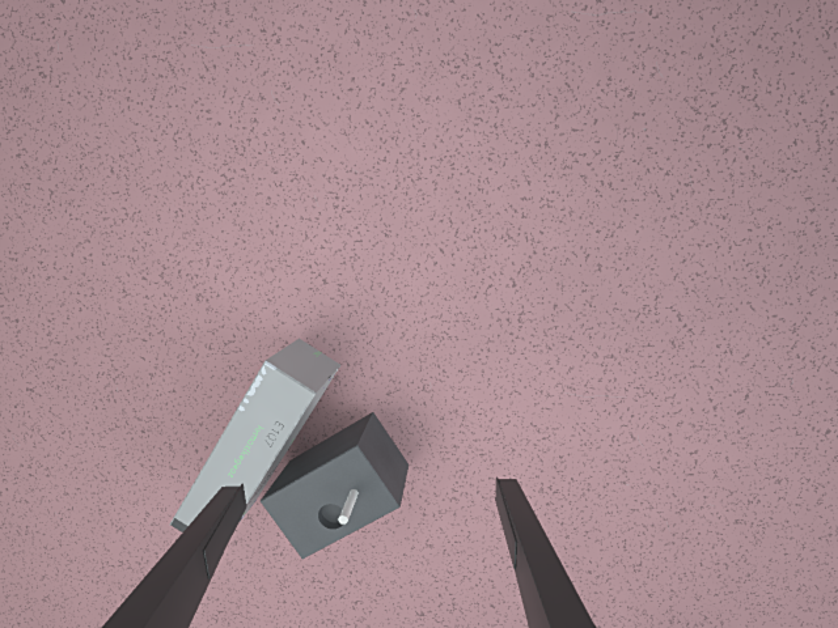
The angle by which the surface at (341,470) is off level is 0°.
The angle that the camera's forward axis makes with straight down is 11°.
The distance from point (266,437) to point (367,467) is 0.051 m.
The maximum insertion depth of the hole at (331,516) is 0.005 m.
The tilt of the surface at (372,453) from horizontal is 89°.
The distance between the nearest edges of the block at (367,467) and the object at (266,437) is 0.004 m.
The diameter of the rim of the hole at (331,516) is 0.014 m.
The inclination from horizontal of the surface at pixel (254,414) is 0°.
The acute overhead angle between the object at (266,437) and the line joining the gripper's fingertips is 56°.
